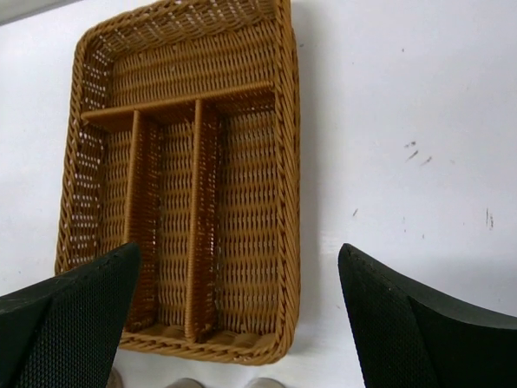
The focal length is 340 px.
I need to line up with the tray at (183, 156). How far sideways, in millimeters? Around 81 millimeters left.
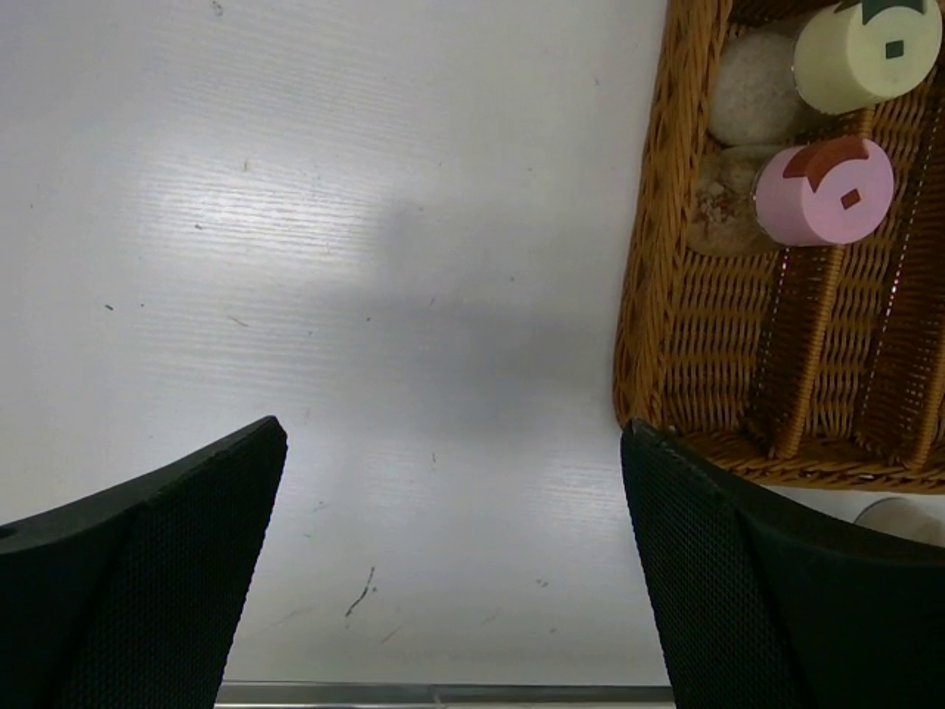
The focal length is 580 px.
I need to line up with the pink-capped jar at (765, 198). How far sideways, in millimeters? Around 144 millimeters right.
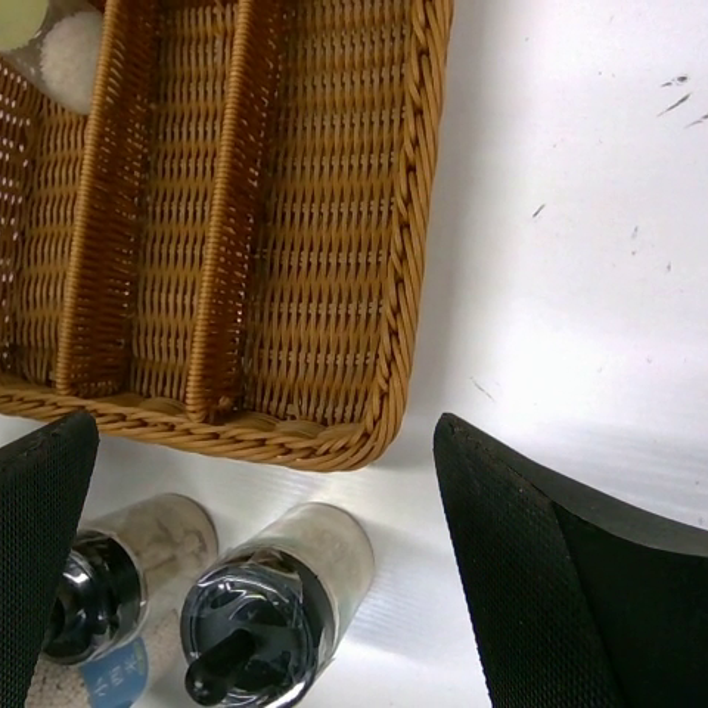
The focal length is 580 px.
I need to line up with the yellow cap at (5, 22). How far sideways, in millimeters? Around 140 millimeters left.
